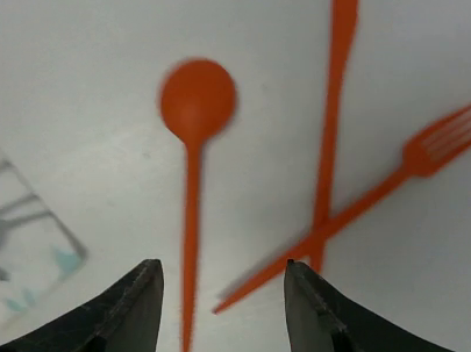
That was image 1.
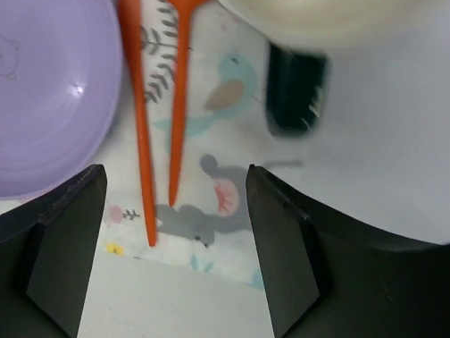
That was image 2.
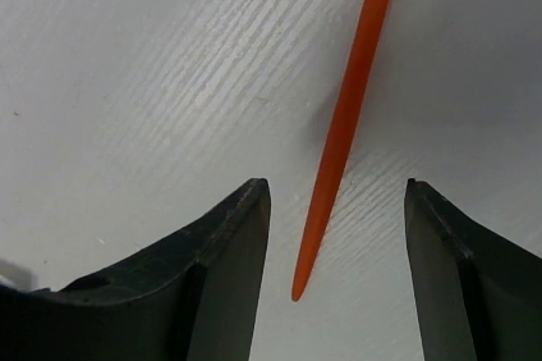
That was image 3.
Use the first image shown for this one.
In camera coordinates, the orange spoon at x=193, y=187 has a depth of 255 mm.
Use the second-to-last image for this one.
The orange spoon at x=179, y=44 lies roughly 93 mm from the fingertips.
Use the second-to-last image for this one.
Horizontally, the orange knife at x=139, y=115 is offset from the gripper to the left.
